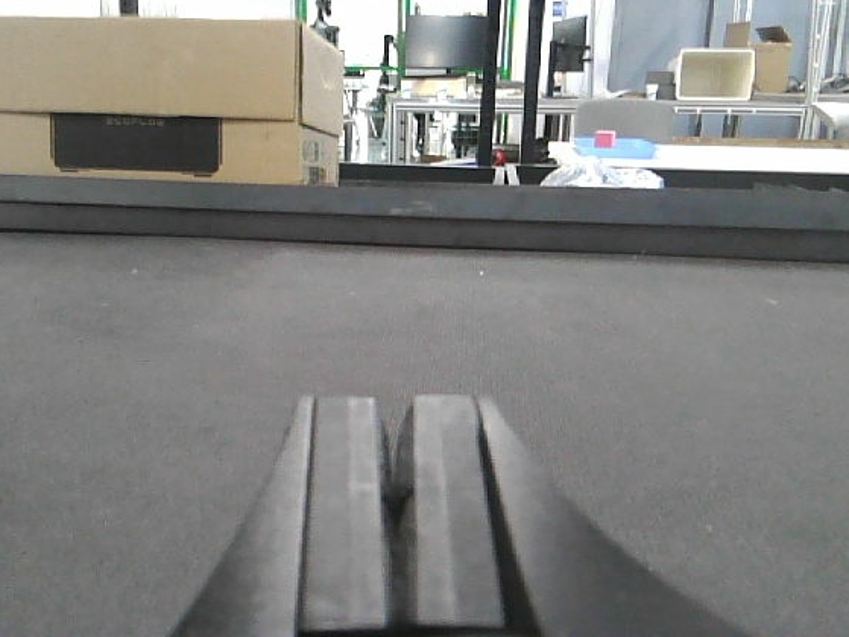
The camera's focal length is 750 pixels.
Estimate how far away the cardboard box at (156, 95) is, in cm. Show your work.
Physical size ≈ 21.0 cm
Opposite edges: (155, 177), (158, 19)
Apparent size = sqrt((158 - 155)^2 + (177 - 19)^2) = 158 px
Distance = focal length * physical size / apparent size = 750 * 21.0 / 158 = 99.7 cm
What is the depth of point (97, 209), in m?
1.04
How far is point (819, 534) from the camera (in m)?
0.40
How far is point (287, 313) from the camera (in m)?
0.74
